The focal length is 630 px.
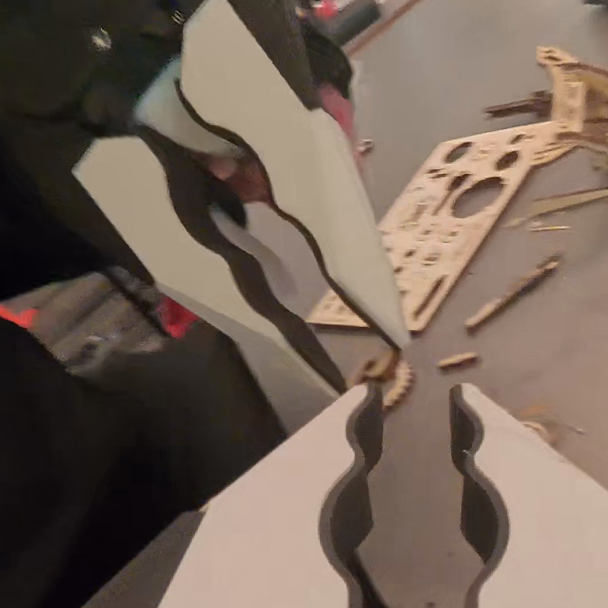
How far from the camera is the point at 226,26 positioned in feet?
0.630

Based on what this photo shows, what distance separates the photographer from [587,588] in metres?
0.069

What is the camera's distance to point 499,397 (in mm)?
243

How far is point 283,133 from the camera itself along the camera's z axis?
18.4 centimetres

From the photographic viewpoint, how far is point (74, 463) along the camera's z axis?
27.2cm

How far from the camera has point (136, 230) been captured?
0.667ft

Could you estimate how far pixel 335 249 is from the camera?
0.175 meters
